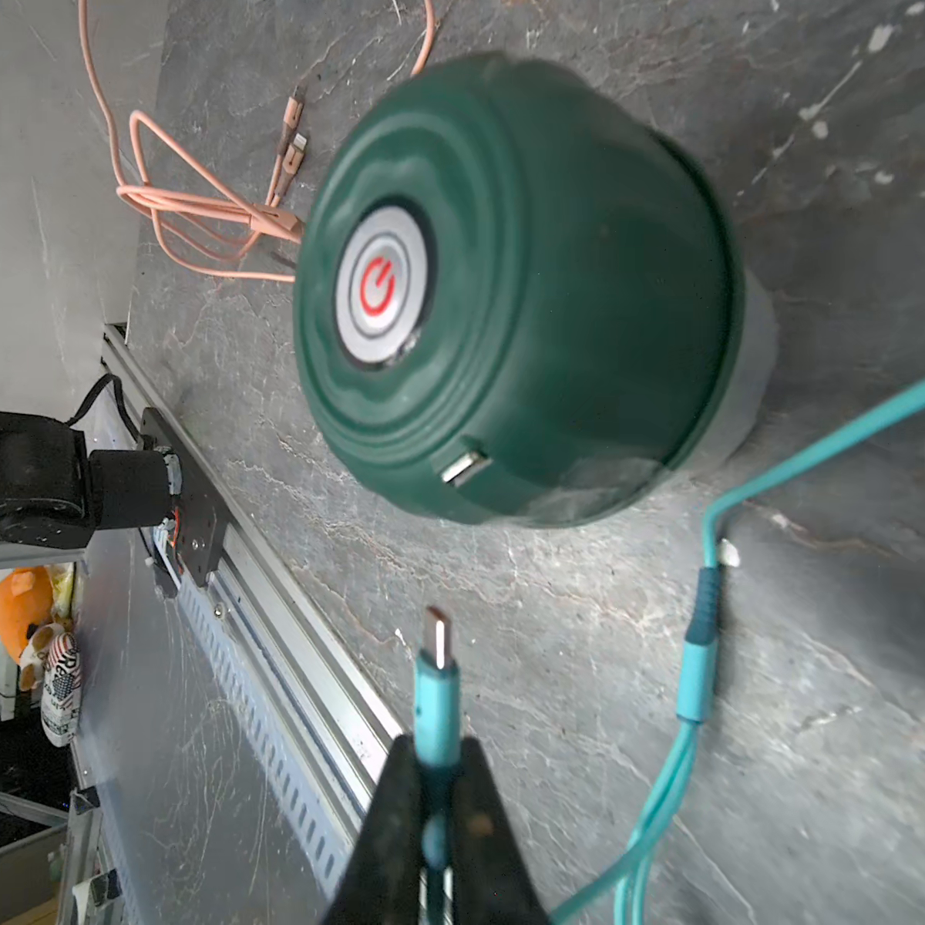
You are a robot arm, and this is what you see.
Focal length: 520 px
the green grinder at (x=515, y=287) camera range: 0.076 m
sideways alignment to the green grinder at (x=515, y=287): right by 0.010 m
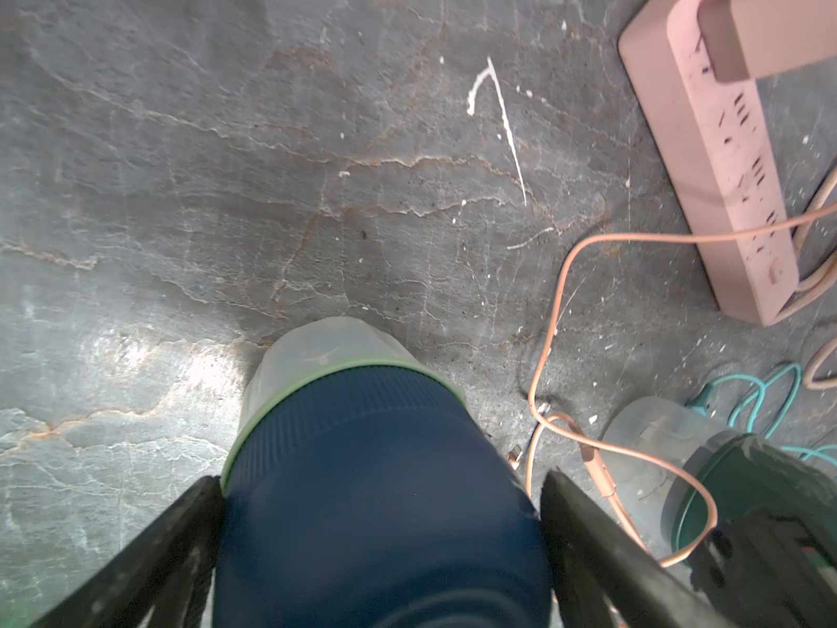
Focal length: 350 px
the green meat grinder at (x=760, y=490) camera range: 0.189 m
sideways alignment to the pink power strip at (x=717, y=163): right by 0.189 m
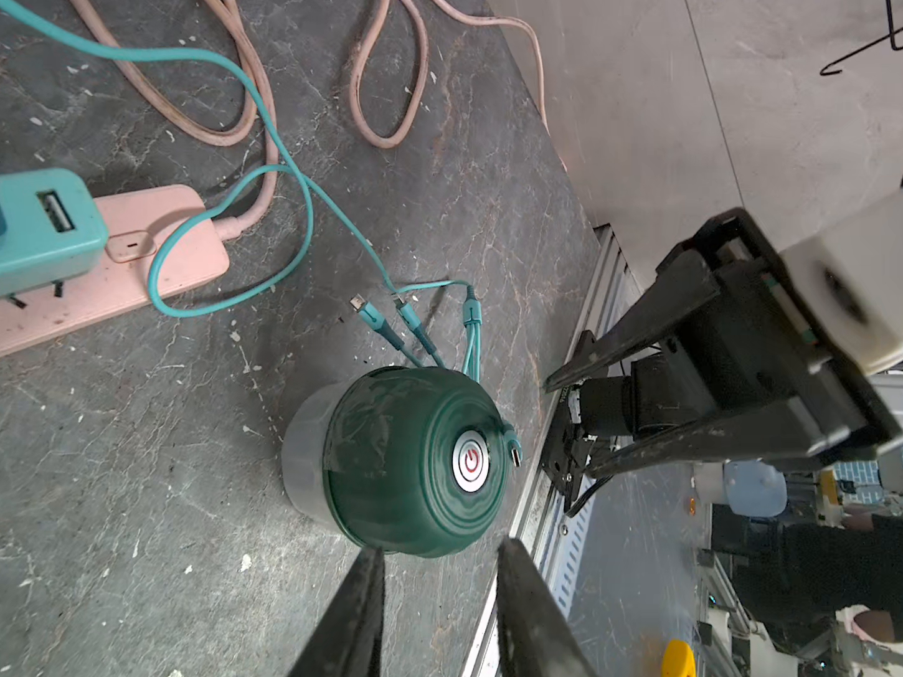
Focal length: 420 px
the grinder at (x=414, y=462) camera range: 0.166 m
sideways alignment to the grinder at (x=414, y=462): left by 0.010 m
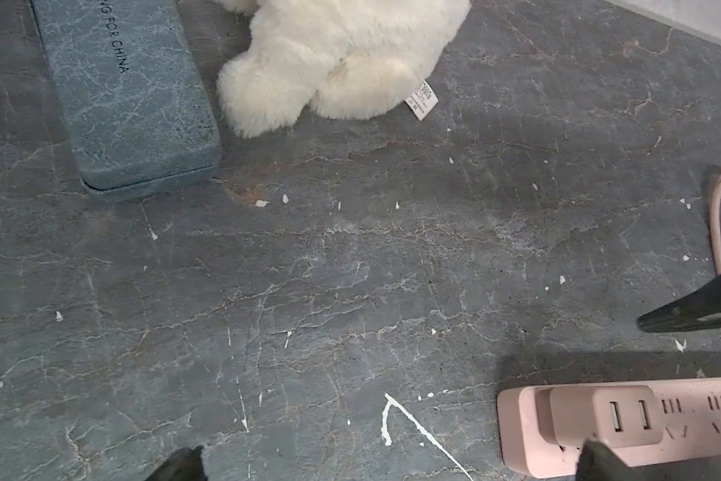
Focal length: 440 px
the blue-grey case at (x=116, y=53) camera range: 0.224 m
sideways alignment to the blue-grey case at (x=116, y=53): left by 0.141 m
